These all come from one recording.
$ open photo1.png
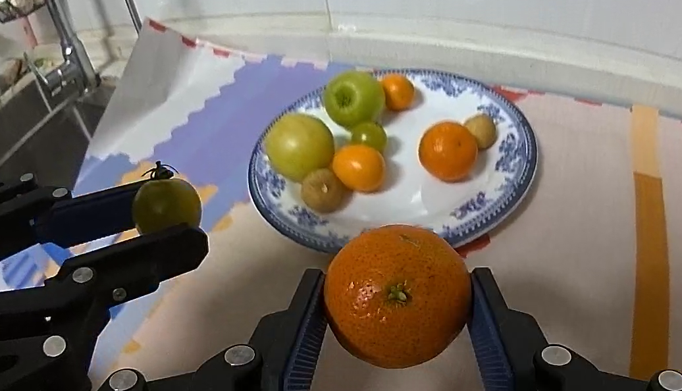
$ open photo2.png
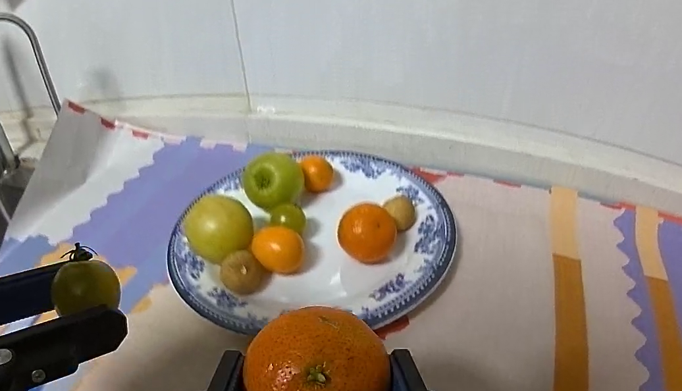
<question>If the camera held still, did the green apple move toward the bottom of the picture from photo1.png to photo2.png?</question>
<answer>yes</answer>
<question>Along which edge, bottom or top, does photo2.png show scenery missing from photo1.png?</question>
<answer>top</answer>
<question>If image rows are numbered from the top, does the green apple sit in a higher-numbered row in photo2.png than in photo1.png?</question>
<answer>yes</answer>
